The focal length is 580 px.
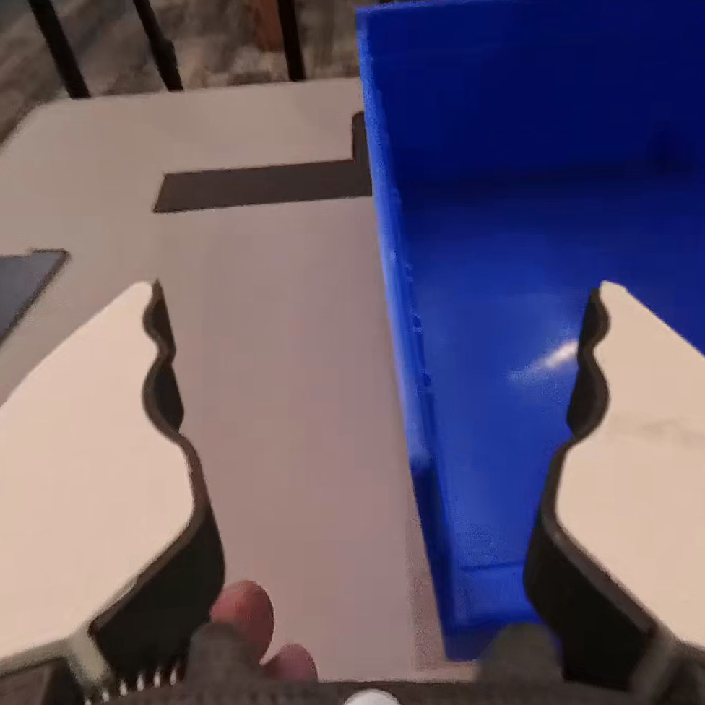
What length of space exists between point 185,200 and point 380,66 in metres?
0.150

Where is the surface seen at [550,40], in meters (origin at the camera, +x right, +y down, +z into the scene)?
(0.109, -0.174, 0.307)

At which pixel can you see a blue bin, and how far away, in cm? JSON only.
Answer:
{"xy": [569, 52], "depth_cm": 31.1}

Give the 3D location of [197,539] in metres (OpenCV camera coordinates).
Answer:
(-0.018, 0.022, 0.072)

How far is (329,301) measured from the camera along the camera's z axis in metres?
0.299

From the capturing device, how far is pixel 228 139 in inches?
16.85

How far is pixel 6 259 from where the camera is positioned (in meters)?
0.348

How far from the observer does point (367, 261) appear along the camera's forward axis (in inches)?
12.52

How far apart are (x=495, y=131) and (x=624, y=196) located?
86 mm

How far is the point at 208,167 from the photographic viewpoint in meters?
0.401

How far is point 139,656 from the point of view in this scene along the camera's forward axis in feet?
0.229

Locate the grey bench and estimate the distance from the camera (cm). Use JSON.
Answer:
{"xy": [269, 344], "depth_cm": 28.2}

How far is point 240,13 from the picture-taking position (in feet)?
9.475

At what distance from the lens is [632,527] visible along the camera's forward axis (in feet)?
0.231
